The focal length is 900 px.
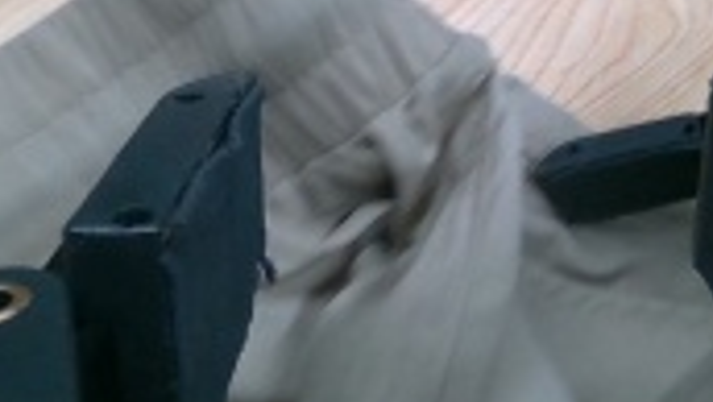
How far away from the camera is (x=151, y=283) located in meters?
0.073

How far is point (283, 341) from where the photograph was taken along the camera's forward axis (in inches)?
7.45

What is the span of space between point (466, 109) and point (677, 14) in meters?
0.106

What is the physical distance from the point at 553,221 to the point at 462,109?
0.036 metres

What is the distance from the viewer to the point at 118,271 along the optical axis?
7.3 centimetres

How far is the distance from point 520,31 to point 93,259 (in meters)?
0.205

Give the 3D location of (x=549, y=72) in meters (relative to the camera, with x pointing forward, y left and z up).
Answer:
(0.252, -0.055, 0.037)

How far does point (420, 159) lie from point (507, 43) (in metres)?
0.068

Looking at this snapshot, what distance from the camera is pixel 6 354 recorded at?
0.064 m

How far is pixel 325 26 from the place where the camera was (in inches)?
8.03

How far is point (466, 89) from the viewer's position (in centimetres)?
21.0

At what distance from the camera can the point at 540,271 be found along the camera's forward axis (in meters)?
0.214

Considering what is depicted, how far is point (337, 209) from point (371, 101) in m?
0.026

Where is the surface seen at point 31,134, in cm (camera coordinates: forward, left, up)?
(20.2, 7.2, 1.5)

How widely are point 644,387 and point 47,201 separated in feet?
0.450

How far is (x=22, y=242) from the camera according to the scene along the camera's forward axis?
0.193m

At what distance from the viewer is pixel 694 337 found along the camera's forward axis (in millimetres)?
211

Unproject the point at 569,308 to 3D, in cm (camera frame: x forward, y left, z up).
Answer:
(21.0, -5.0, -2.5)
